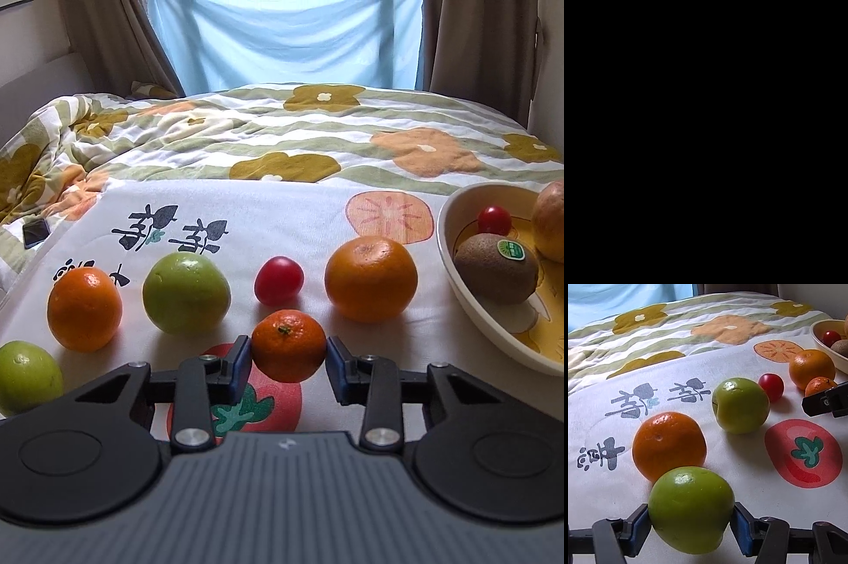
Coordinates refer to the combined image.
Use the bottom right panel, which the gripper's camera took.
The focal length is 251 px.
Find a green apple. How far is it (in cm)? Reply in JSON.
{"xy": [691, 510], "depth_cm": 12.2}
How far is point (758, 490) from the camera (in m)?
0.200
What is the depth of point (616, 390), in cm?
32.9
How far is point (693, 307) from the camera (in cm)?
103.3
